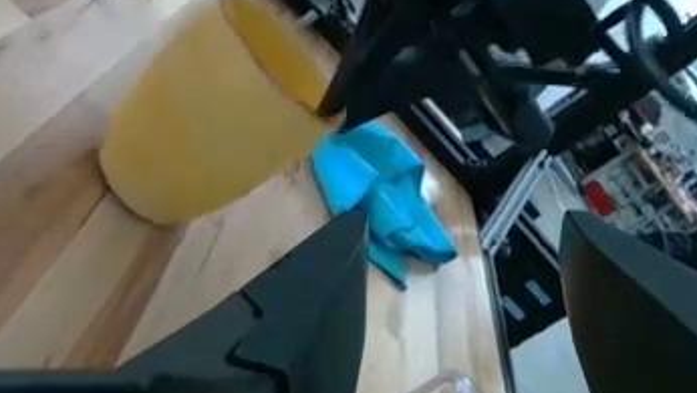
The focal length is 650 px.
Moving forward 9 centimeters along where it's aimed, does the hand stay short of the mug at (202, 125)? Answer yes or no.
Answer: Yes.
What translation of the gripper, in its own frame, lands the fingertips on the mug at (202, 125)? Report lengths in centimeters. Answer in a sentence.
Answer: Using the gripper's own axes, the move from the fingertips to the mug at (202, 125) is 10.5 centimeters left, 4.1 centimeters down and 17.4 centimeters forward.
